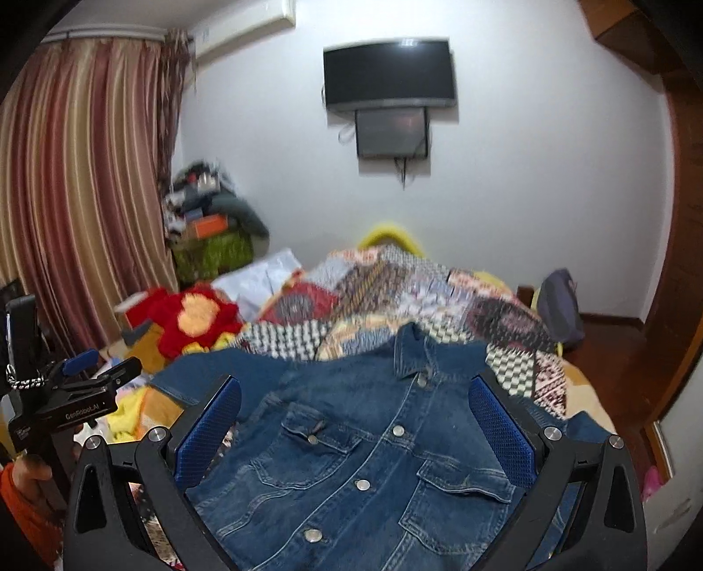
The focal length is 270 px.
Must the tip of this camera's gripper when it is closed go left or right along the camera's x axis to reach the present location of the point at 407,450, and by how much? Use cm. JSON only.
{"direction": "right", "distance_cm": 7.3}

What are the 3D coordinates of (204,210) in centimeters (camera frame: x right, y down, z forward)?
(-95.5, -54.0, 146.8)

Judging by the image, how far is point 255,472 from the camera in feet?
0.957

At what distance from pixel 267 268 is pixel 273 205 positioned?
0.843 meters

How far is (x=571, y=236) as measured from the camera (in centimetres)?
126.5

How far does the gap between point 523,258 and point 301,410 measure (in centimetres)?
159.6

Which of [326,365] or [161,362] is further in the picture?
[161,362]

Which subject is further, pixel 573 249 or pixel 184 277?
pixel 184 277

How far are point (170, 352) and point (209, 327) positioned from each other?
0.465 feet

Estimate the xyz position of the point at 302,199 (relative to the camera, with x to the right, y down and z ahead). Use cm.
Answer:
(-34.2, -63.6, 169.2)

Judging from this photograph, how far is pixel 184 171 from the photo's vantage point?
5.465 feet

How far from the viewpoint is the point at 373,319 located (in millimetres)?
622

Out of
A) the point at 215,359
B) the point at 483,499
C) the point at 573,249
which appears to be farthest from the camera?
the point at 573,249

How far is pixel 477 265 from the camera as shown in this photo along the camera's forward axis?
156.5cm

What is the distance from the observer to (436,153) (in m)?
1.335

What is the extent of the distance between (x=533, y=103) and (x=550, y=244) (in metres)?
0.884

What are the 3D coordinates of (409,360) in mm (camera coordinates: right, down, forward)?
(96, 113, 454)

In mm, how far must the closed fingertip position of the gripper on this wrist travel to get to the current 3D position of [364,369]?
359

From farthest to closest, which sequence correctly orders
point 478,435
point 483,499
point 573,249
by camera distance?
point 573,249 → point 478,435 → point 483,499

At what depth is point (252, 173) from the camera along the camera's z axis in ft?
5.539

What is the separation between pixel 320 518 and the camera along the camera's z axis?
21.1 cm

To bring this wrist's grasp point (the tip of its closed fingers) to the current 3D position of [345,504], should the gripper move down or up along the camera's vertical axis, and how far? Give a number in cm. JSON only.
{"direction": "down", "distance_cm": 19.9}

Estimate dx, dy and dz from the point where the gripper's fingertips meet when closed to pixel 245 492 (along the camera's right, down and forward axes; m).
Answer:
(-0.135, 0.206, 0.117)

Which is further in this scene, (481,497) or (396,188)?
(396,188)

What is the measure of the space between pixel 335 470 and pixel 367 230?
1516 millimetres

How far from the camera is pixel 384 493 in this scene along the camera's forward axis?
0.265 m

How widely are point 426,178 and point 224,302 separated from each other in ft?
4.115
